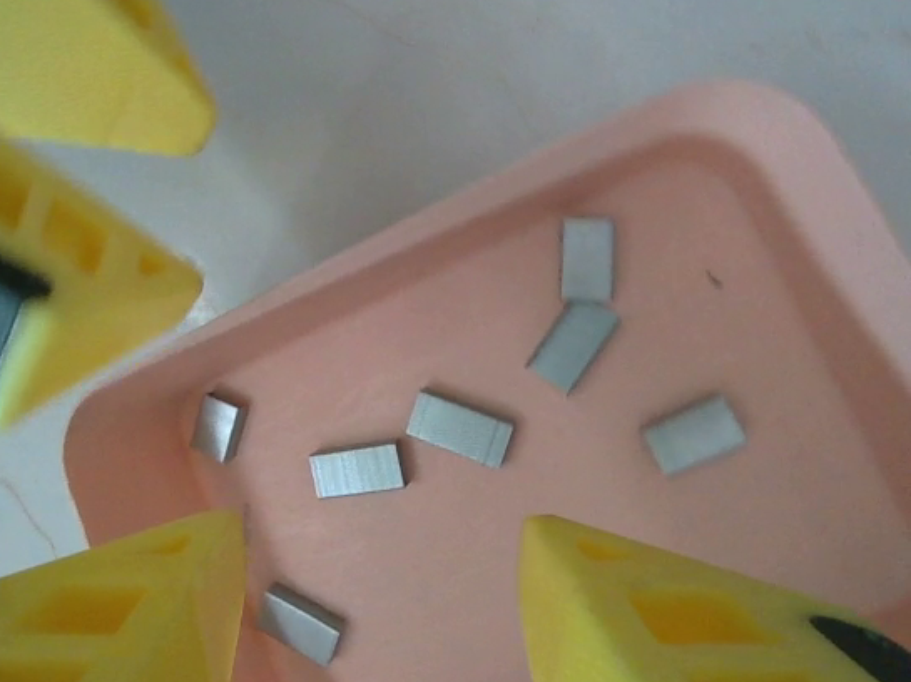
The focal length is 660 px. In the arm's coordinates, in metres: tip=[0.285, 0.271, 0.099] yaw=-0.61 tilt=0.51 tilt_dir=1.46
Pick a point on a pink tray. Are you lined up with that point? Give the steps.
Pink tray: pixel (778, 243)
Going straight down, the gripper lands at: (460, 432)
Error right in the picture ≈ 0.073 m
Error up in the picture ≈ 0.047 m
Picture right, in the arm's axes = (cos(yaw), sin(yaw)) = (cos(-0.61), sin(-0.61)) = (0.820, -0.573)
Picture up, in the arm's axes = (-sin(yaw), cos(yaw)) = (0.573, 0.820)
Move = error right × picture right + error up × picture up = 0.073 × (0.820, -0.573) + 0.047 × (0.573, 0.820) = (0.087, -0.003) m
New position = tip + move = (0.285, 0.271) + (0.087, -0.003) = (0.372, 0.268) m
Length of the move = √(0.087² + (-0.003)²) = 0.087 m
Lined up (within 0.02 m)? 0.087 ≥ 0.02, so no
